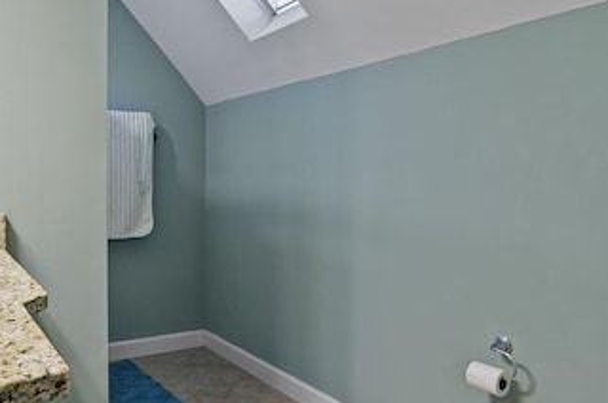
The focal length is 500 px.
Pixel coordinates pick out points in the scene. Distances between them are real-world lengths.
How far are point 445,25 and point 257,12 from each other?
3.47 feet

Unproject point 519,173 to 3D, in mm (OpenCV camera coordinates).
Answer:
(657, -95, 1673)

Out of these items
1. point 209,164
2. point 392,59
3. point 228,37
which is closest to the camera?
point 392,59

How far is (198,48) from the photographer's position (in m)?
2.87

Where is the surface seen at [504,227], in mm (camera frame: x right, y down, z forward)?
(625, 74, 1721)

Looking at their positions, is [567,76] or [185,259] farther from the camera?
[185,259]

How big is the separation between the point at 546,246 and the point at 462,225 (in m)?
0.28

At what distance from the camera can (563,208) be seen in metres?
1.57

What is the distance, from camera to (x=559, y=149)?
1.57 metres

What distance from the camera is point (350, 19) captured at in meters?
2.01

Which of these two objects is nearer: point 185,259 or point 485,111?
point 485,111

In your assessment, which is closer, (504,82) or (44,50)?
(44,50)

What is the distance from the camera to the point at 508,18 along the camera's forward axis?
1.65m

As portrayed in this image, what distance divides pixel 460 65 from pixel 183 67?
1.92 meters

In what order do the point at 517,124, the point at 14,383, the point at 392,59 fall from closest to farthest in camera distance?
the point at 14,383, the point at 517,124, the point at 392,59

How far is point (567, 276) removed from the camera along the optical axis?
1.57m

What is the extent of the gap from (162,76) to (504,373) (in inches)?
99.7

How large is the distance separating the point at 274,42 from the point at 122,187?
129 cm

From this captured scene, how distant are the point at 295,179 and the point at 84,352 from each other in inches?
54.0

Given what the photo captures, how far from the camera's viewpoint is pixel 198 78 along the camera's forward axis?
10.3 ft

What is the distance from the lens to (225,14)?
2.52 meters

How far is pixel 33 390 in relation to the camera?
511 mm

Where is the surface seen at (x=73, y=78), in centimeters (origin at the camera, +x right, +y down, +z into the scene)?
(-71, -38, 144)
